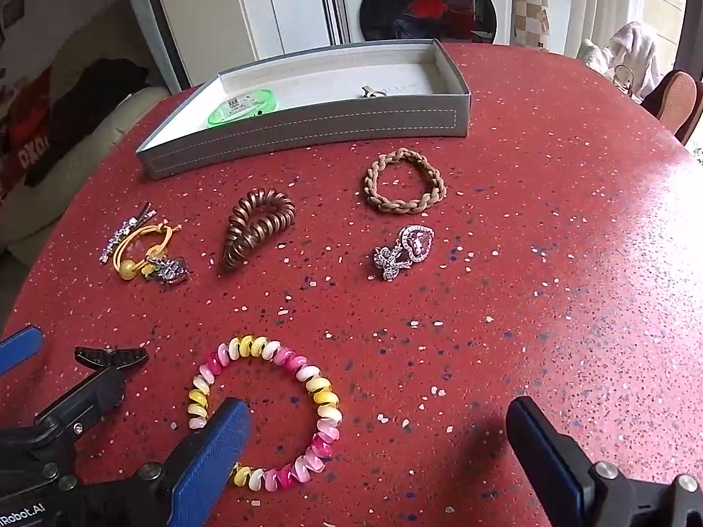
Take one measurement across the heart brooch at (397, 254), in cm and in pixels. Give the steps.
Actual size ≈ 3.3 cm
Edge pixels: (376, 268), (433, 231)
Size in pixels = √((433 − 376)² + (268 − 231)²) = 68 px
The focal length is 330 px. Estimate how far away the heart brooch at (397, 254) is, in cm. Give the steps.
Depth = focal length × actual size / size in pixels = 330 × 3.3 / 68 = 16.0 cm
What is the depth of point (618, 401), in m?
0.115
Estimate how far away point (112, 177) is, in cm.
29.5
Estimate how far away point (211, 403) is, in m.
0.135
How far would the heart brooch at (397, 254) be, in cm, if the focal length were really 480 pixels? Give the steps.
Depth = focal length × actual size / size in pixels = 480 × 3.3 / 68 = 23.3 cm
